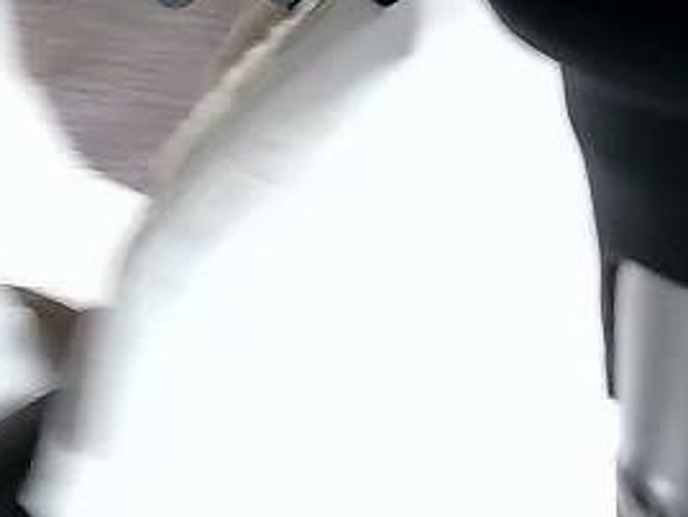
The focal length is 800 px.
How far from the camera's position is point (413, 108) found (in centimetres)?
14.0

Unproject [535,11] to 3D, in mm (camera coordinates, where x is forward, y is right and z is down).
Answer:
(69, 15, -20)

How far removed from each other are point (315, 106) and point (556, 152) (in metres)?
0.04

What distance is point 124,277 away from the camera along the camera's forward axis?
18.1cm

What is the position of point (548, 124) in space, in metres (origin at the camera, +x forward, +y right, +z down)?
(0.141, 0.033, -0.023)

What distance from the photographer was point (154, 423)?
0.20 m

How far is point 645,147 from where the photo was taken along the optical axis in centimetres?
7.5

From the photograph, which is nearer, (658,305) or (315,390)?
(658,305)

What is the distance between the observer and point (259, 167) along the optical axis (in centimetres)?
15.2

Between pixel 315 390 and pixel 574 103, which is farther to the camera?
pixel 315 390

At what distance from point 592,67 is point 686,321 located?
2.9 cm

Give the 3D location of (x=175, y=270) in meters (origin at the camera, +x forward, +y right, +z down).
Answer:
(0.169, -0.036, 0.003)

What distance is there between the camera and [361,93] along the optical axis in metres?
0.14

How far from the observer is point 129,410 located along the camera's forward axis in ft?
0.65

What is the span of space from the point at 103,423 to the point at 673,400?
147mm

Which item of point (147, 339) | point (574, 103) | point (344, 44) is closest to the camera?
point (574, 103)

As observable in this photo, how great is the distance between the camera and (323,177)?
15.0cm

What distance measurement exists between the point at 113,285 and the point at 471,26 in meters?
0.10

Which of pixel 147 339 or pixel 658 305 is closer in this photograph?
pixel 658 305

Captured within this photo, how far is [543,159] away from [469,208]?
1.6 centimetres

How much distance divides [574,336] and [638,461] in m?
0.07

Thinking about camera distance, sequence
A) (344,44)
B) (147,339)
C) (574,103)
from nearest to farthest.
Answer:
(574,103), (344,44), (147,339)

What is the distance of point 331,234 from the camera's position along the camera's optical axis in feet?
0.52
